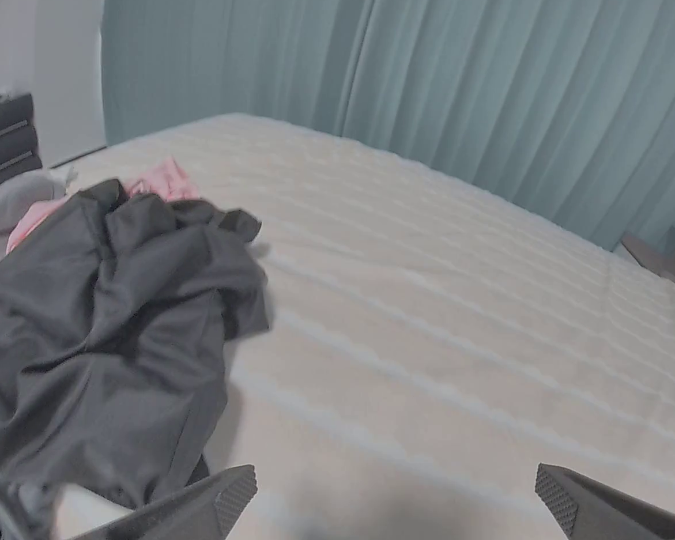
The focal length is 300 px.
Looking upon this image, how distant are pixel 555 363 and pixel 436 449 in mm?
216

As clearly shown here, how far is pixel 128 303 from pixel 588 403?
1.481 ft

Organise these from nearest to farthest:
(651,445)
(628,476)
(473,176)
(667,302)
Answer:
(628,476) → (651,445) → (667,302) → (473,176)

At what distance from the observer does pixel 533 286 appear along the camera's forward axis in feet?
1.44

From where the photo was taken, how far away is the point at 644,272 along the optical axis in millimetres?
652

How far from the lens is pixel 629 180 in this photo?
86.4 centimetres

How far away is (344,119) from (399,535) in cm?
133.6

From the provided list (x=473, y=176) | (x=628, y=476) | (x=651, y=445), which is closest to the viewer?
(x=628, y=476)

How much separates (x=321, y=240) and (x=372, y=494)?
1.079 feet

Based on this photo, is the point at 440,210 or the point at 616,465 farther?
the point at 440,210

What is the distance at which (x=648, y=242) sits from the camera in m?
0.94

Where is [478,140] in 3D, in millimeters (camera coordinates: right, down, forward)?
(529, -530, 1067)

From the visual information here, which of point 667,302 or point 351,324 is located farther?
point 667,302

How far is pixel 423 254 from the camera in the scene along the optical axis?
1.476 ft

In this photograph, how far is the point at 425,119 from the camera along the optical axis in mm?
1112

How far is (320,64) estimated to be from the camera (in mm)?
1137

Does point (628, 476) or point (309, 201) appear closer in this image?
point (628, 476)

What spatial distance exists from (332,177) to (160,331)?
1.716 ft

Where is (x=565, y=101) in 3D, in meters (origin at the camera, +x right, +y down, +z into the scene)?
(0.800, -0.678, 0.858)

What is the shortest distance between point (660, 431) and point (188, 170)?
35.08 inches

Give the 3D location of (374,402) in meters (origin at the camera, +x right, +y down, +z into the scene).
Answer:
(0.028, 0.110, 0.232)

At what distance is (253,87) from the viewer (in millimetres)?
1291

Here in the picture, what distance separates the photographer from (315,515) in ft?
0.51
